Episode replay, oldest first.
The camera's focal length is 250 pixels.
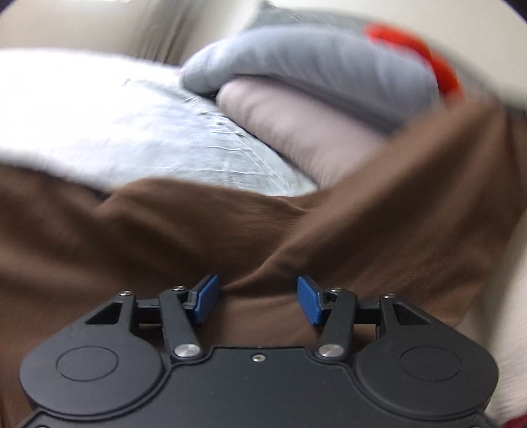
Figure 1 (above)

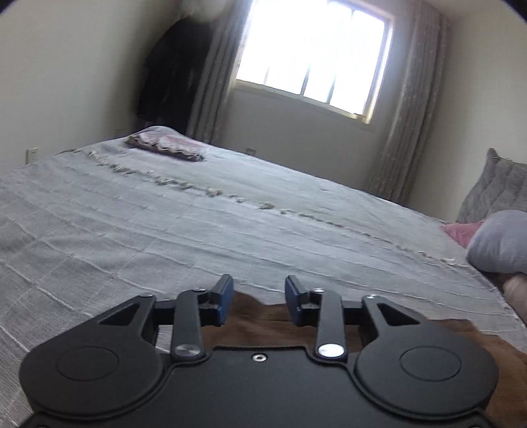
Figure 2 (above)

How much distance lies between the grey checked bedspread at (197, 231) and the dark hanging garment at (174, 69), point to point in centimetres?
177.4
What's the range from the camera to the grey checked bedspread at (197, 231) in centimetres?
39.9
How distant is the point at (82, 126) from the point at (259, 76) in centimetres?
158.2
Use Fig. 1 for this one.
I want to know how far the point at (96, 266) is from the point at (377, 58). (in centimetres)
44.7
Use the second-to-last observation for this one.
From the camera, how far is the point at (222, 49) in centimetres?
55.6
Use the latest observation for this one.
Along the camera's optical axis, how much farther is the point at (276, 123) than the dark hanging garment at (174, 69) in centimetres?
46.8
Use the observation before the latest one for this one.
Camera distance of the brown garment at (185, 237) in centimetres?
14.0
